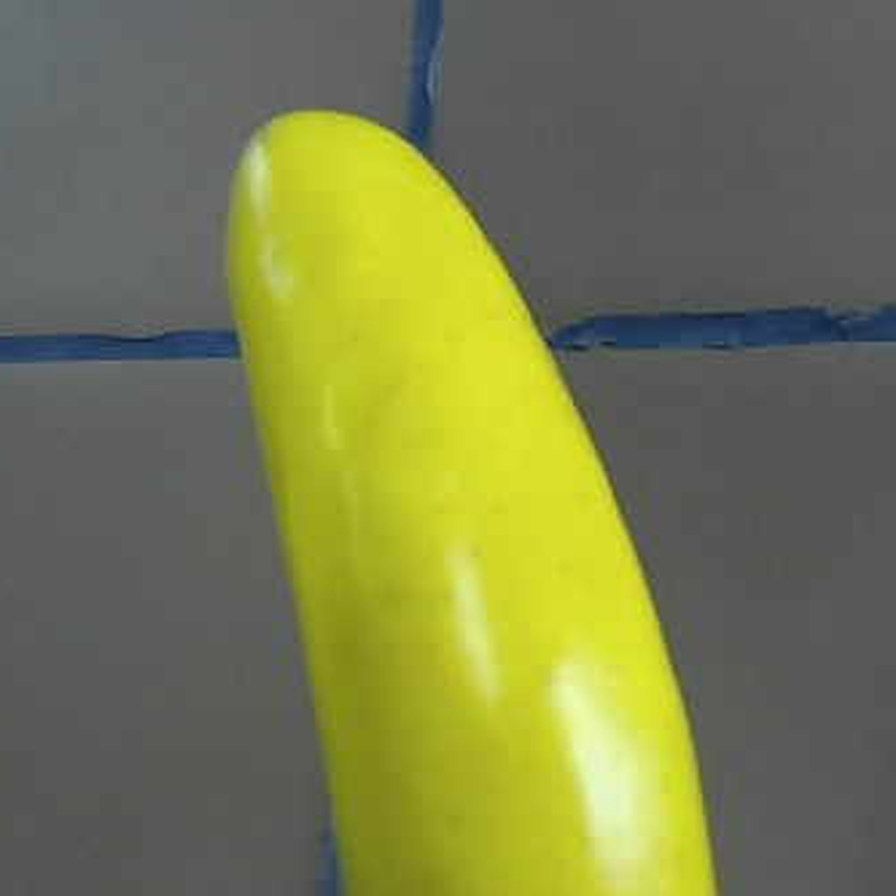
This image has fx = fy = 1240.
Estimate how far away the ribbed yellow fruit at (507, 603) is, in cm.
12.7
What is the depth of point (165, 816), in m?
0.375
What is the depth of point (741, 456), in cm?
32.7
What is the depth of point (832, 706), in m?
0.304
